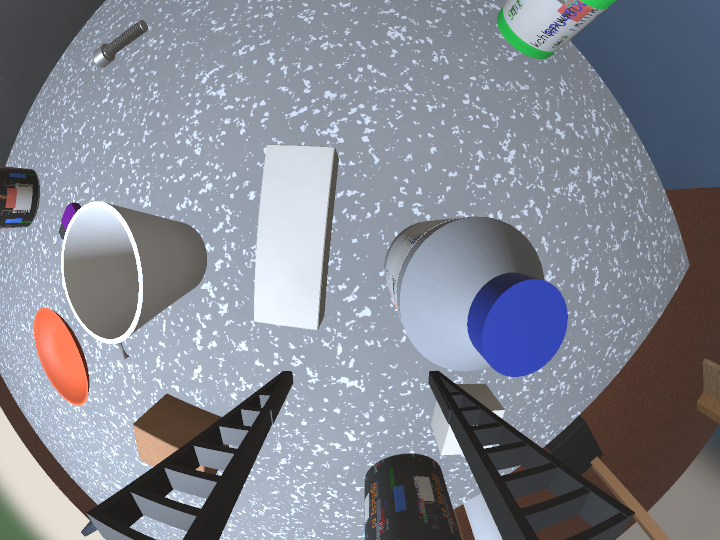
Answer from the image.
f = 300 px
Question: How far does the camera sit from the bottle at pixel (456, 293) in centimeters? Roughly is fine. Reply in plain English.
Answer: It's about 9cm away.

Question: Can you tell how far the bowl at pixel (61, 356) is from the camera in centimeters? Roughly is fine. Reply in plain English.
Answer: The bowl at pixel (61, 356) sits about 23cm away.

Question: Judge whether the can at pixel (408, 501) lies more than 41cm away from the camera. (yes/no)
Answer: No

Question: Distance of the box at pixel (170, 429) from camera < 13cm? (yes/no)
Answer: No

Question: Could you check if the block at pixel (294, 235) is closer to the camera than 8cm? (yes/no)
Answer: No

Question: How far does the camera sit from the cup at pixel (114, 270) in centimeters? Roughly is fine. Reply in plain English.
Answer: Depth: 16cm.

Question: What's nearer the camera in this picture, the spot at (417, 339) or the bolt at pixel (118, 44)? Reply in plain English.
Answer: Going with the spot at (417, 339).

